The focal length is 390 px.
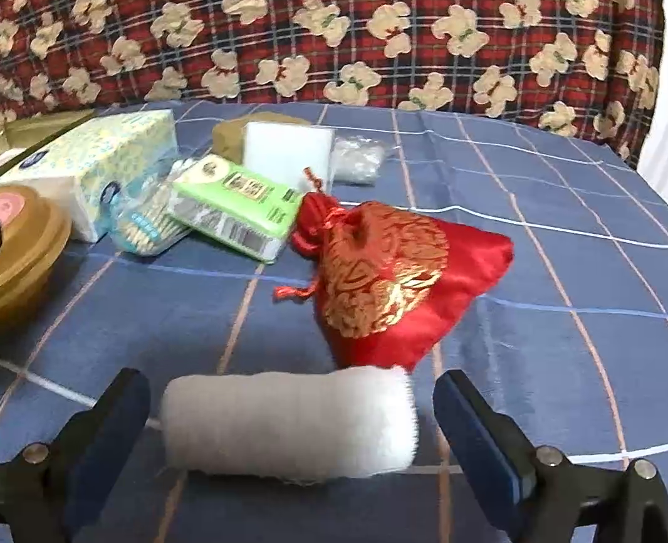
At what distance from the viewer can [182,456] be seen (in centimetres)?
10.2

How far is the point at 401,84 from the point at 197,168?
1.269ft

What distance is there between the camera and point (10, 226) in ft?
0.452

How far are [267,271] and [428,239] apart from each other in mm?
91

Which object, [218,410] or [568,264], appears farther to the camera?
[568,264]

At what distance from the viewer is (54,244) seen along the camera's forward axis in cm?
15.6

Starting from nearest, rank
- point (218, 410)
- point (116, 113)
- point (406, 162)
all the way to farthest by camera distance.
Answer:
1. point (218, 410)
2. point (406, 162)
3. point (116, 113)

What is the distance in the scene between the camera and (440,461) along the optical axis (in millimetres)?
123

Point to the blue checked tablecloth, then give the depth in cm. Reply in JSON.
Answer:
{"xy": [568, 236], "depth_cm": 25.4}

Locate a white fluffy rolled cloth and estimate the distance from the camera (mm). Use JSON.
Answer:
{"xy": [289, 421], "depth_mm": 106}

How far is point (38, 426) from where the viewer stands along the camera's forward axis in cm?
11.3

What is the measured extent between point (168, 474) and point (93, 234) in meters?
0.168

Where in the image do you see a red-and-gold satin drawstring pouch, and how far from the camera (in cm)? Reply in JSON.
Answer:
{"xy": [393, 274], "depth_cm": 13.9}

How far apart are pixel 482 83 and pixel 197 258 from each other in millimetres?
461

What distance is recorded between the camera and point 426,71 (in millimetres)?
468

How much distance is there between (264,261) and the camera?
205mm

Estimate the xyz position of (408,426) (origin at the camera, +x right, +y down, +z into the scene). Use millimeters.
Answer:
(23, 46, 108)

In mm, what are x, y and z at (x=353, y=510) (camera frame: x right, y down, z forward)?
(8, 77, 108)

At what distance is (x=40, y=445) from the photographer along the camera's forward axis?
2.31 inches

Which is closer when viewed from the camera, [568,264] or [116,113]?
[568,264]
